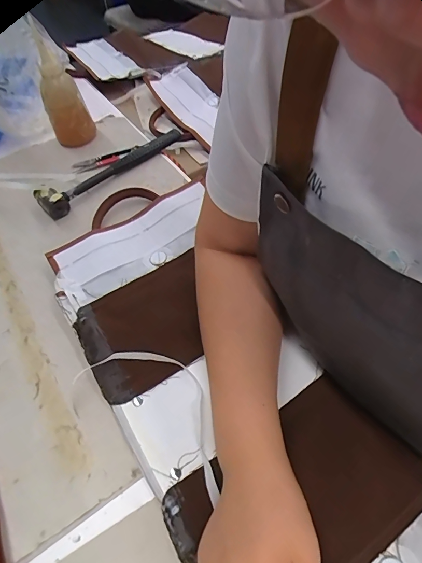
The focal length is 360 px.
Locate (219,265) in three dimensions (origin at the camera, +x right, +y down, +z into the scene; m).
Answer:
(0.008, -0.016, 0.350)

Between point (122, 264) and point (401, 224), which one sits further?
point (122, 264)

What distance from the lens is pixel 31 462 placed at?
0.33 metres

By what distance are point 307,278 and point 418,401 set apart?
0.10m

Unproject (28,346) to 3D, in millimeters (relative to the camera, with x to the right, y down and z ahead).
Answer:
(-200, 71, 395)

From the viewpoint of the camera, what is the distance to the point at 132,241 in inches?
18.27

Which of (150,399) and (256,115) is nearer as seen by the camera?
(256,115)

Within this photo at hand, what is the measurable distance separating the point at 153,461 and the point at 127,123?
0.55 metres

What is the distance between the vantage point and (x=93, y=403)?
0.35 m

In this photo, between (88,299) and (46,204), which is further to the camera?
(46,204)

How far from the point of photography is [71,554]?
0.938 feet

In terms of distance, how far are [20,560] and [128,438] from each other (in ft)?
0.38

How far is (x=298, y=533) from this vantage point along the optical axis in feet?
0.77

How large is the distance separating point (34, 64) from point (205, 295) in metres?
0.68

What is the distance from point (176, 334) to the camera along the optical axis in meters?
0.38

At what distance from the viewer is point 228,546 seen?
8.97 inches

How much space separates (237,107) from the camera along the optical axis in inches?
9.99

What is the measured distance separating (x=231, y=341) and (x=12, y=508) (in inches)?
9.18

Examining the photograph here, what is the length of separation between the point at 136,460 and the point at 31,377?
0.473ft

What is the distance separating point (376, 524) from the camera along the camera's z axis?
27.6 centimetres

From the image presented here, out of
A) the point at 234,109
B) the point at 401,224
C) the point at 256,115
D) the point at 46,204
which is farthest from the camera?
the point at 46,204

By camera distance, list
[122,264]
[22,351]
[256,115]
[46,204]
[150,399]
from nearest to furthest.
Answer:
[256,115]
[150,399]
[22,351]
[122,264]
[46,204]

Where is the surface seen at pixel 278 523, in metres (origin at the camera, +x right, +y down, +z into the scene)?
(0.043, 0.155, 0.231)
